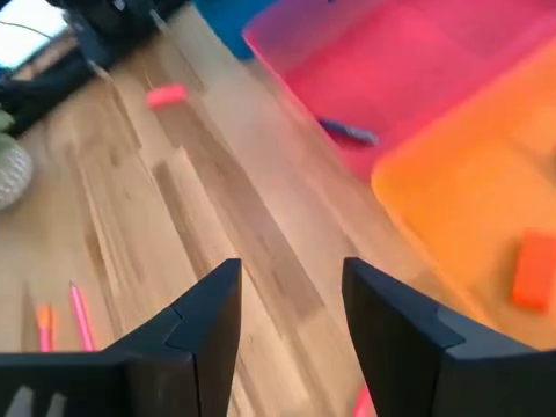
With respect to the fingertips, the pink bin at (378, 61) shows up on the right side of the frame.
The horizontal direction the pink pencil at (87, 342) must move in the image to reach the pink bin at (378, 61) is right.
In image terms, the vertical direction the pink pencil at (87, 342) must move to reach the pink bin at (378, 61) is up.
